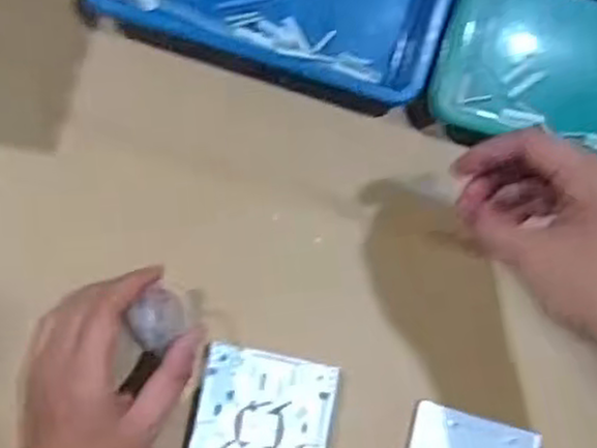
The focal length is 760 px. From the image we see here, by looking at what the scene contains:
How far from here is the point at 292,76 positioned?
54.1cm

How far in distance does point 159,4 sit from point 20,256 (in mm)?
204

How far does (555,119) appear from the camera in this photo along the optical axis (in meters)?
0.563

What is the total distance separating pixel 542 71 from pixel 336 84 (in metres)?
0.147

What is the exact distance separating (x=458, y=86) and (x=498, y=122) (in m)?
0.038

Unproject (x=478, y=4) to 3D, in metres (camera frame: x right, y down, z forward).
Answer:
(0.122, -0.150, 0.537)

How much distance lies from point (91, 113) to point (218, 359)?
0.631ft

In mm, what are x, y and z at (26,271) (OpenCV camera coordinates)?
(-189, 33, 510)

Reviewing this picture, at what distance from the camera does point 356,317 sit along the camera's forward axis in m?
0.533

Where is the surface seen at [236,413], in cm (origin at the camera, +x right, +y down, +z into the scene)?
(-4.2, 12.5, 49.9)

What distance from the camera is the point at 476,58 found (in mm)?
548

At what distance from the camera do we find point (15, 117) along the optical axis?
516 mm

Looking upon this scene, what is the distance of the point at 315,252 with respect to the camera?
531 mm

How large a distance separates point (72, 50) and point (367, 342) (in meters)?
0.291

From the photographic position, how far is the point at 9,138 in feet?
1.686

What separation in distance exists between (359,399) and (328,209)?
0.133m

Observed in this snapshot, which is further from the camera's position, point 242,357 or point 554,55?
point 554,55

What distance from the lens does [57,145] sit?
1.699ft

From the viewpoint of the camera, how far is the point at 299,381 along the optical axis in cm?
50.6
